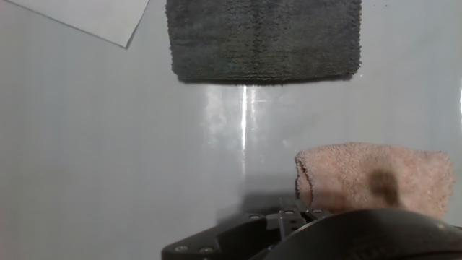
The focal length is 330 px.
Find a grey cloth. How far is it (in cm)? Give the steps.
Location: (265, 40)
Opposite edges: (170, 41), (359, 41)
Apparent size = 359 − 170 = 189 px
Physical size ≈ 18.3 cm
Distance from the camera = focal length × physical size / apparent size = 330 × 18.3 / 189 = 32.0 cm
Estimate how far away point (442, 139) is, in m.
0.351
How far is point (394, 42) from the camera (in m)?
0.358
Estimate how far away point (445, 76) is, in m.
0.354
